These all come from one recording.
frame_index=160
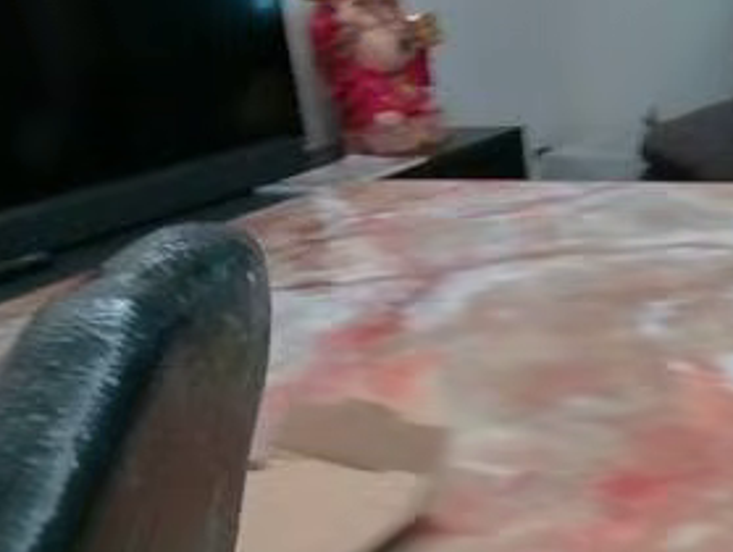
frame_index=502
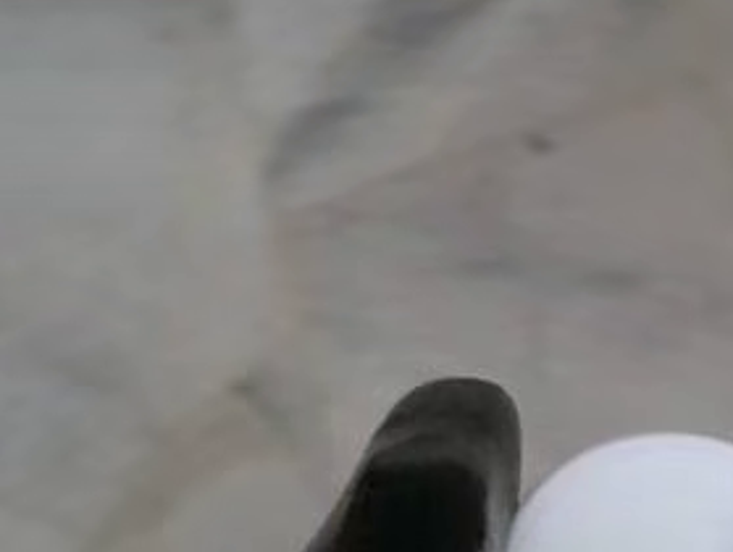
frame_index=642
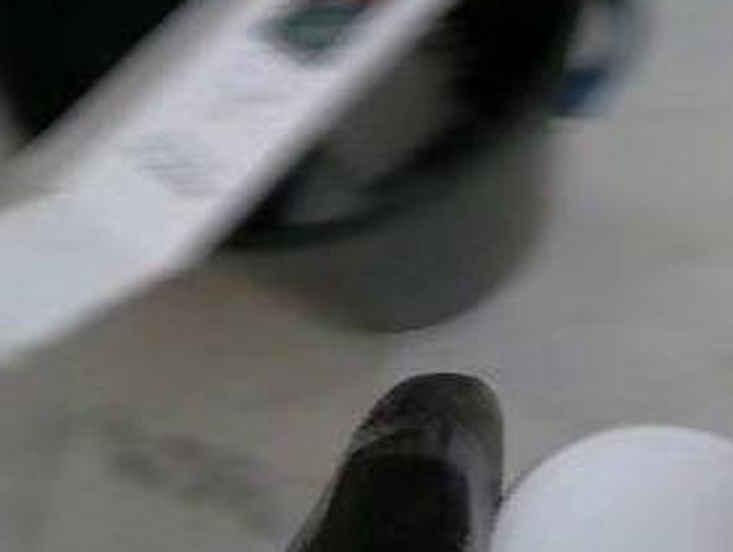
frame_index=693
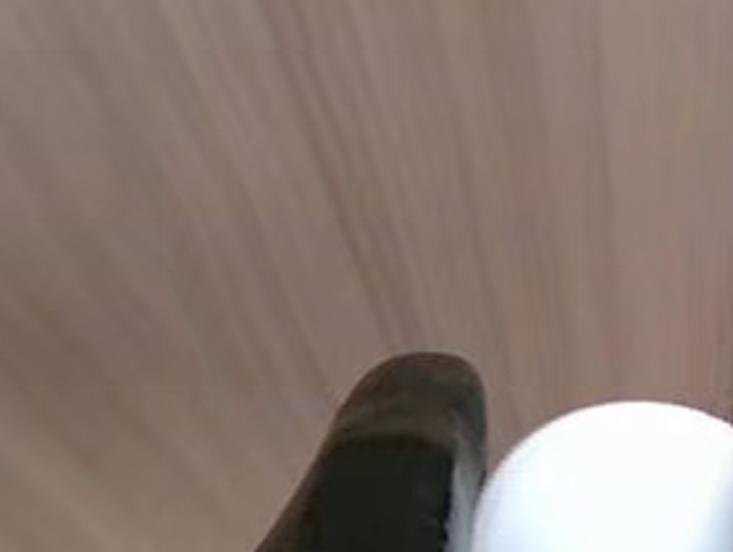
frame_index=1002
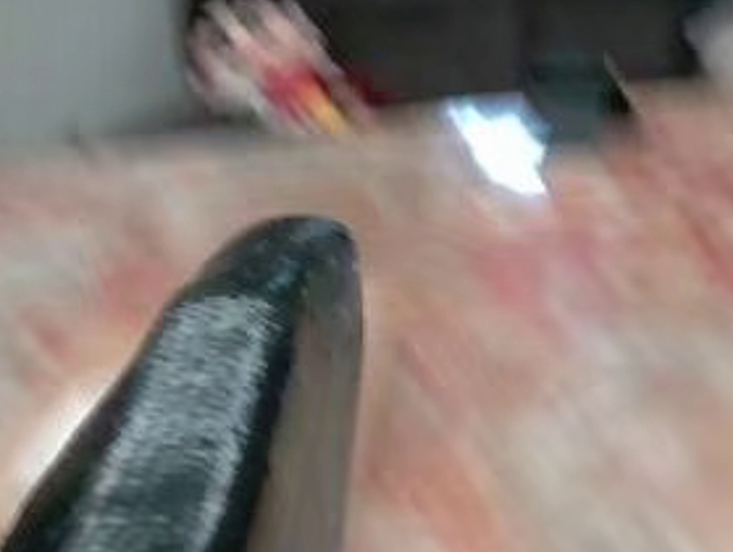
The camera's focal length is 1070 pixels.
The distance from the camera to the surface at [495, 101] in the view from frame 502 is 32 inches.
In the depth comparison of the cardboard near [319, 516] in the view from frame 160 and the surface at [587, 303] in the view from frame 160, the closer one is the cardboard near [319, 516] in the view from frame 160.
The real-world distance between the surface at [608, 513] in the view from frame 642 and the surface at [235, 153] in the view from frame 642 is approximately 14 inches.
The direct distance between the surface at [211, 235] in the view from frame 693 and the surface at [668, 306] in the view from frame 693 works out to 5 inches.
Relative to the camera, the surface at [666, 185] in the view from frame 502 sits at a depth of 31 inches.
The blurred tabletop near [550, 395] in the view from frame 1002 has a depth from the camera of 18 inches.
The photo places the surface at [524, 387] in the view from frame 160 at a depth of 22 inches.
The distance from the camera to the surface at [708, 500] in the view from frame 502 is 3 inches.
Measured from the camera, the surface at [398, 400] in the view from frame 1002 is 19 inches away.
